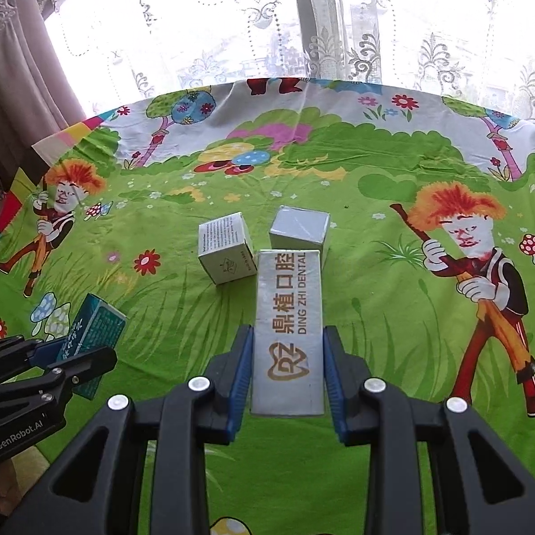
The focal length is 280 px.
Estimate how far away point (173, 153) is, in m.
0.425
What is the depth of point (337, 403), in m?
0.073
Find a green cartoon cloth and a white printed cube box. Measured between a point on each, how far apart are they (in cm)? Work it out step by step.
Green cartoon cloth: at (480, 275), depth: about 20.8 cm
White printed cube box: at (223, 245), depth: about 21.1 cm
Offset in the image plane: about 22.7 cm
Depth offset = 21.1 - 20.8 = 0.3 cm
Straight-line distance = sqrt(offset in the image plane^2 + depth offset^2) = sqrt(22.7^2 + 0.3^2) = 22.7 cm
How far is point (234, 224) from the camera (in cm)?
22.4
